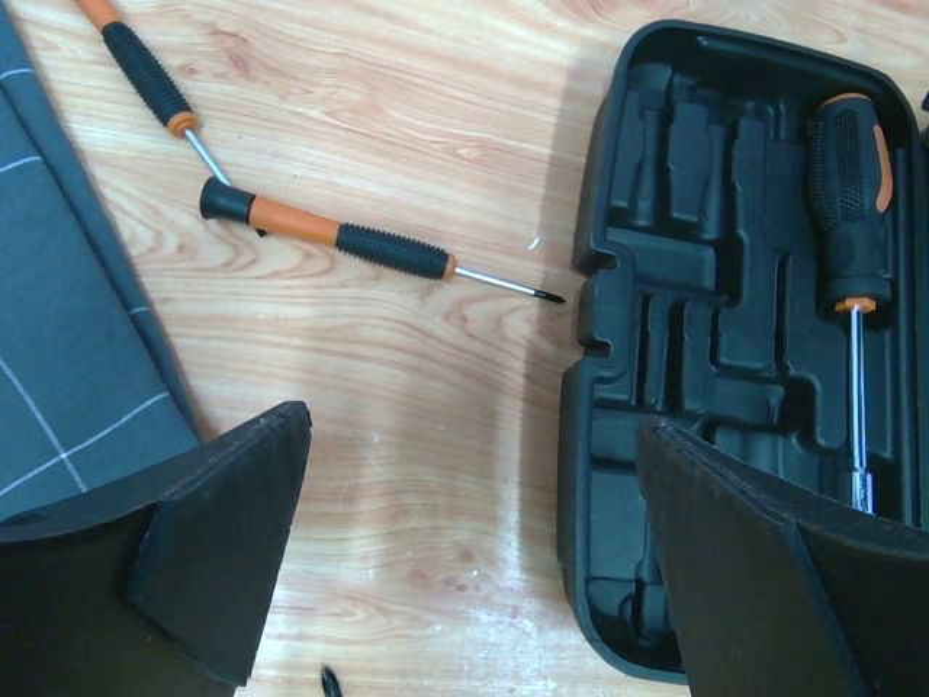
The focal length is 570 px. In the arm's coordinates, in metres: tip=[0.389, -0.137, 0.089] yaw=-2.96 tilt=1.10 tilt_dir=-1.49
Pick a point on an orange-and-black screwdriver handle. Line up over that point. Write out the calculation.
Orange-and-black screwdriver handle: pixel (137, 61)
Going straight down, the gripper lands at: (437, 441)
Offset right in the picture ≈ -0.121 m
Offset up in the picture ≈ 0.137 m
Picture right, in the arm's axes = (cos(yaw), sin(yaw)) = (cos(-2.96), sin(-2.96)) = (-0.984, -0.181)
Picture up, in the arm's axes = (-sin(yaw), cos(yaw)) = (0.181, -0.984)
Move = offset right × picture right + offset up × picture up = -0.121 × (-0.984, -0.181) + 0.137 × (0.181, -0.984) = (0.144, -0.113) m
Goal = tip + move = (0.389, -0.137) + (0.144, -0.113) = (0.533, -0.250) m
Distance to move = √(0.144² + (-0.113)²) = 0.183 m
Already lined up (within 0.02 m)? 0.183 ≥ 0.02, so no
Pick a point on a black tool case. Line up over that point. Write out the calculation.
Black tool case: pixel (707, 333)
Going straight down, the gripper lands at: (437, 441)
Offset right in the picture ≈ 0.103 m
Offset up in the picture ≈ 0.044 m
Picture right, in the arm's axes = (cos(yaw), sin(yaw)) = (cos(-2.96), sin(-2.96)) = (-0.984, -0.181)
Picture up, in the arm's axes = (-sin(yaw), cos(yaw)) = (0.181, -0.984)
Move = offset right × picture right + offset up × picture up = 0.103 × (-0.984, -0.181) + 0.044 × (0.181, -0.984) = (-0.093, -0.062) m
Goal = tip + move = (0.389, -0.137) + (-0.093, -0.062) = (0.296, -0.199) m
Distance to move = √((-0.093)² + (-0.062)²) = 0.112 m
Already lined up (within 0.02 m)? 0.112 ≥ 0.02, so no
